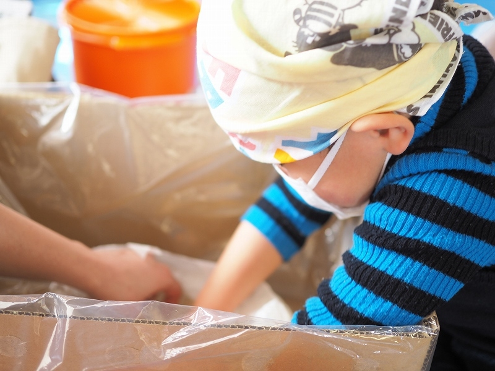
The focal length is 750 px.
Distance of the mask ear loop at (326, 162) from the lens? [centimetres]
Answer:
61.3 centimetres
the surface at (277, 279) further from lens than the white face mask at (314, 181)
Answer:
yes
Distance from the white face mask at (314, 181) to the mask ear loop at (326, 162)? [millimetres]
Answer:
27 millimetres
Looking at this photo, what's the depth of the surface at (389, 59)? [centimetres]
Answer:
54.5 centimetres
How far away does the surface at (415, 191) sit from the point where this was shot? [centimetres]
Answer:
59.7 centimetres
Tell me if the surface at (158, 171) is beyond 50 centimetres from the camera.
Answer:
yes
